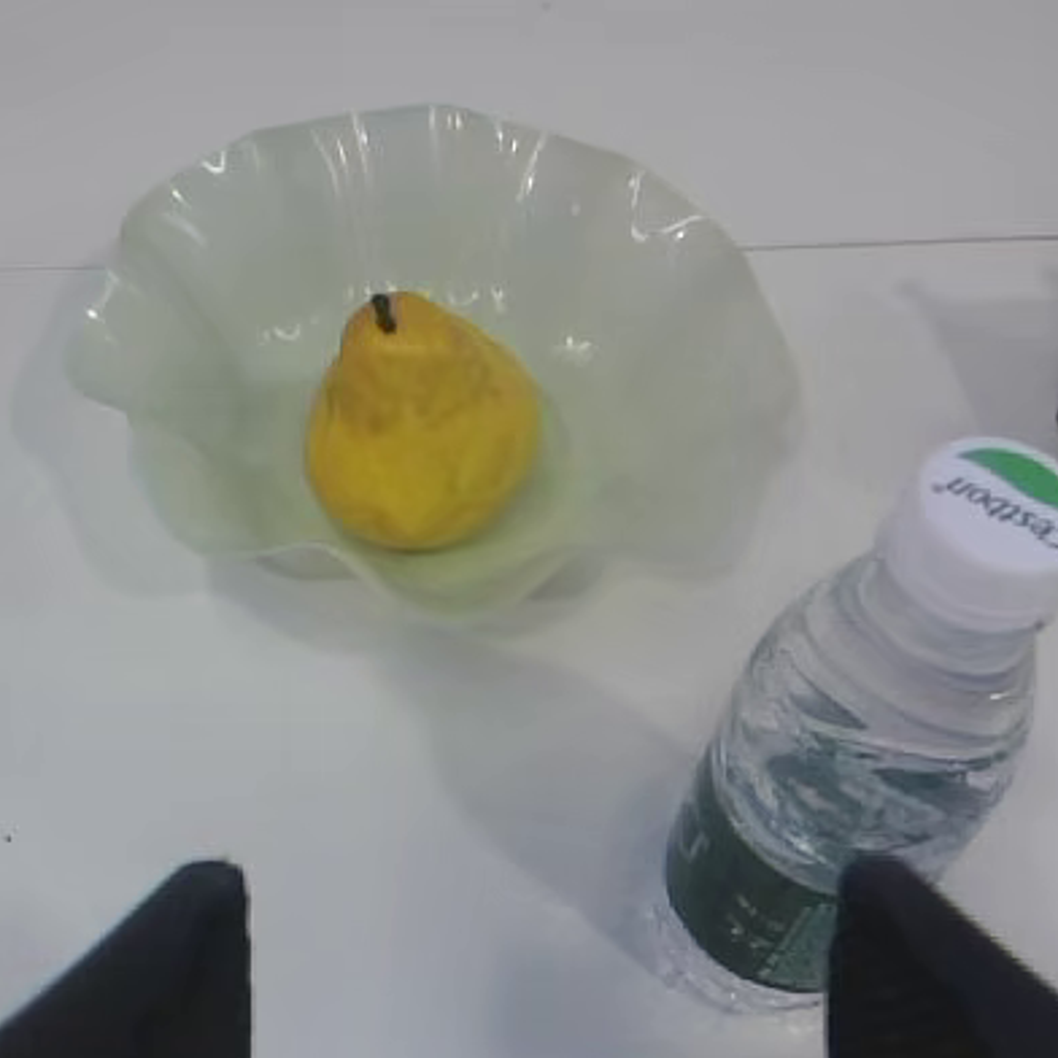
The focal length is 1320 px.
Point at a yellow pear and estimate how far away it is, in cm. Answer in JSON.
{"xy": [422, 422], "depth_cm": 37.5}
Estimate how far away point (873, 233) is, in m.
0.544
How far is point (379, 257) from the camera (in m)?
0.470
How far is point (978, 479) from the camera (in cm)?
22.6
